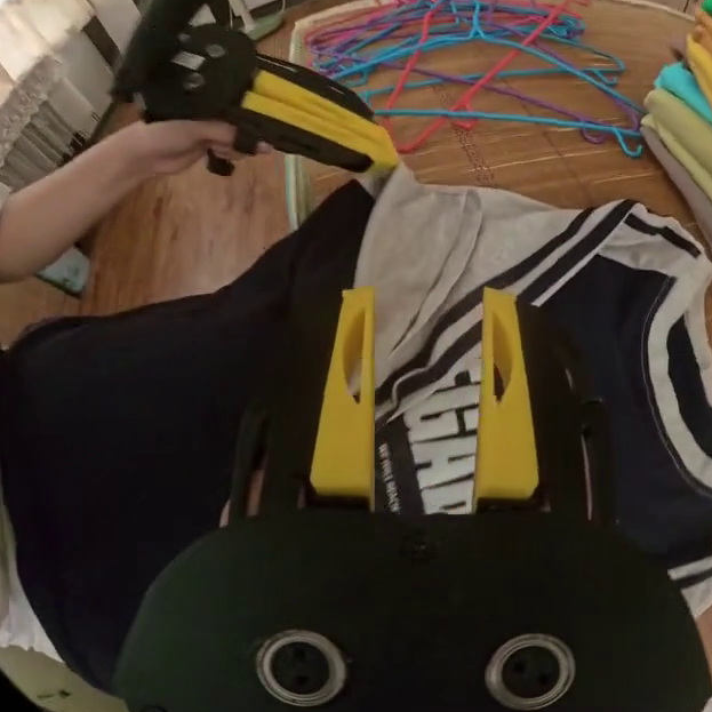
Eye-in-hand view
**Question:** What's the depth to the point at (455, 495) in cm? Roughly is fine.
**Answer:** 21 cm

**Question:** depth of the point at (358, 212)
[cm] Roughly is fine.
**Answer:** 24 cm

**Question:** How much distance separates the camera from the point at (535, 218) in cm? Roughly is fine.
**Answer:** 21 cm

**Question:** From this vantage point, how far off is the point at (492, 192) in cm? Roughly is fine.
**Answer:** 22 cm

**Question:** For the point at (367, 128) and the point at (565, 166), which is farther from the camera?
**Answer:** The point at (565, 166)

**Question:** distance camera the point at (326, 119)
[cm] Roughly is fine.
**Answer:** 16 cm

